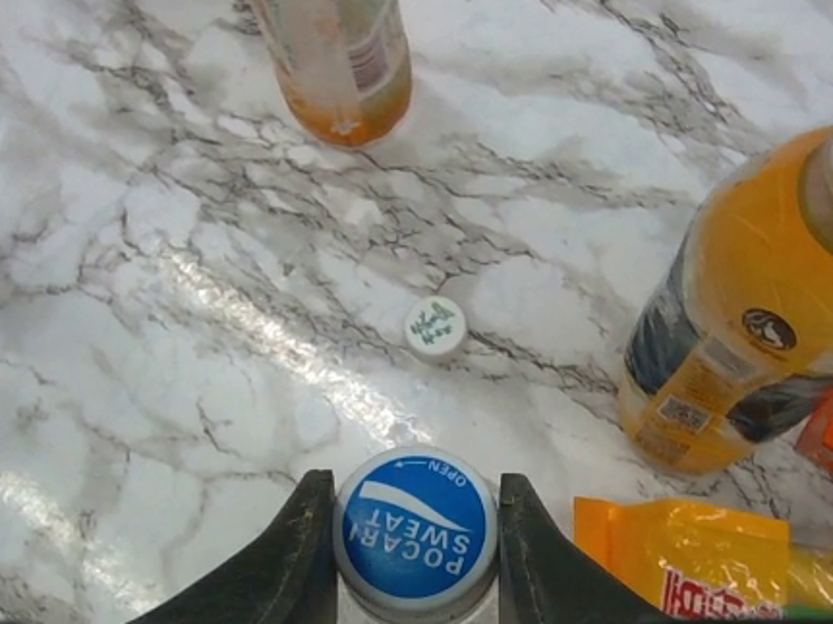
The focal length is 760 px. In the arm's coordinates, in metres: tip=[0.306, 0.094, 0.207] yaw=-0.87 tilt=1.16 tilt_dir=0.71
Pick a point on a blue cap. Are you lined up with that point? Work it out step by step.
Blue cap: pixel (416, 524)
Where the gripper would land, going straight down: (424, 492)
Gap right in the picture ≈ 0.000 m
Gap up in the picture ≈ -0.009 m
Picture right, in the arm's axes = (cos(yaw), sin(yaw)) = (cos(-0.87), sin(-0.87)) = (0.645, -0.764)
Picture up, in the arm's axes = (-sin(yaw), cos(yaw)) = (0.764, 0.645)
Move = gap right · picture right + gap up · picture up = 0.000 · (0.645, -0.764) + (-0.009) · (0.764, 0.645) = (-0.007, -0.006) m
Target = tip + move = (0.306, 0.094) + (-0.007, -0.006) = (0.299, 0.088) m
Length of the move = √((-0.007)² + (-0.006)²) = 0.009 m
Lined up (within 0.02 m)? 0.009 < 0.02, so yes
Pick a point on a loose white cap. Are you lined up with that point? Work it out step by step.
Loose white cap: pixel (435, 325)
Where the gripper would land, going straight down: (424, 492)
Gap right in the picture ≈ -0.008 m
Gap up in the picture ≈ 0.106 m
Picture right, in the arm's axes = (cos(yaw), sin(yaw)) = (cos(-0.87), sin(-0.87)) = (0.645, -0.764)
Picture up, in the arm's axes = (-sin(yaw), cos(yaw)) = (0.764, 0.645)
Move = gap right · picture right + gap up · picture up = -0.008 · (0.645, -0.764) + 0.106 · (0.764, 0.645) = (0.076, 0.074) m
Target = tip + move = (0.306, 0.094) + (0.076, 0.074) = (0.382, 0.168) m
Length of the move = √(0.076² + 0.074²) = 0.106 m
Lined up (within 0.02 m)? 0.106 ≥ 0.02, so no
